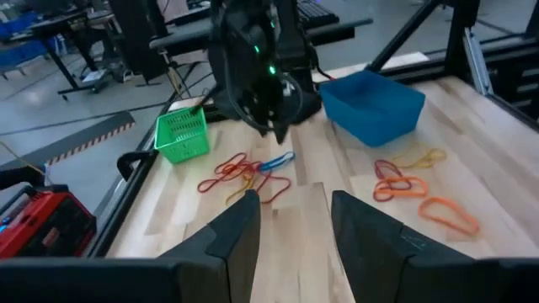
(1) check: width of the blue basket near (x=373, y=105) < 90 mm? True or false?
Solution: False
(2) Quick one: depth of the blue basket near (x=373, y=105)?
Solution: 607 mm
